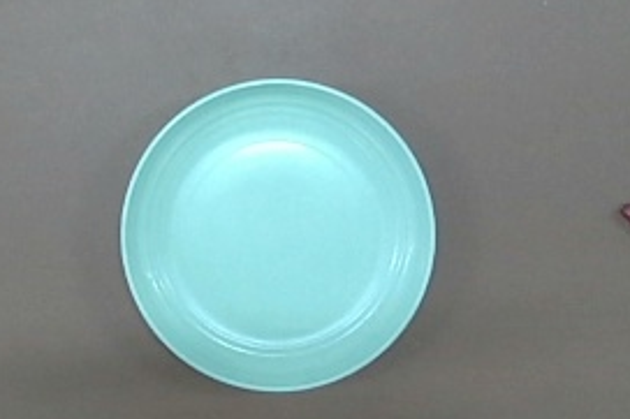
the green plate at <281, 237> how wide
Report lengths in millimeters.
197 mm
